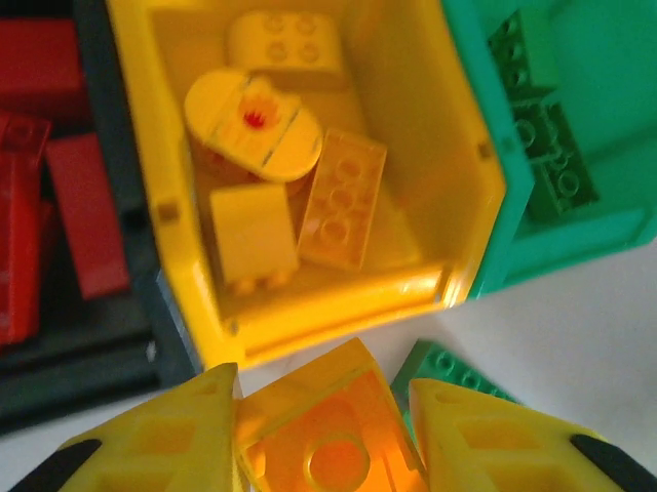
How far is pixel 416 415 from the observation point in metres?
0.083

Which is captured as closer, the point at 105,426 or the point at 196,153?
the point at 105,426

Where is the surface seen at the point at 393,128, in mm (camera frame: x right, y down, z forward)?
(31, -57, 196)

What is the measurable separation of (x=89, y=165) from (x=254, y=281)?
8.0cm

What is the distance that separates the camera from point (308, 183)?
19.3cm

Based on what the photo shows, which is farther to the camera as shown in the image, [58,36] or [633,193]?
[633,193]

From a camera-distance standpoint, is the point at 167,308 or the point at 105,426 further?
the point at 167,308

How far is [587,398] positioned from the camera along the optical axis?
23.2 cm

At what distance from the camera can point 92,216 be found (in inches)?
6.18

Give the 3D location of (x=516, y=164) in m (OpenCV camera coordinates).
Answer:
(0.070, -0.030, 0.150)

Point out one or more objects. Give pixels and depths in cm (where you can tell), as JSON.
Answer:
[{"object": "yellow container", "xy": [339, 308], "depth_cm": 16.5}, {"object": "yellow lego", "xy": [334, 436], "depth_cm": 7.8}, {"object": "black container", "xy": [92, 349]}, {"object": "green container", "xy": [605, 103], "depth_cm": 21.8}, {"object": "green lego", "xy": [452, 367], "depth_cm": 19.1}]

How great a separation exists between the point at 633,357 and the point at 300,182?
0.750 ft

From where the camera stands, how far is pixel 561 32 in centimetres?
23.2

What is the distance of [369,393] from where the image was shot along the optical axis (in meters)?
0.084

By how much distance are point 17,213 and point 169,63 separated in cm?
10.7

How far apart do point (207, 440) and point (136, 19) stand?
0.129 metres

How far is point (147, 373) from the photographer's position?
0.149 metres

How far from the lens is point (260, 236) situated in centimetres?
16.8
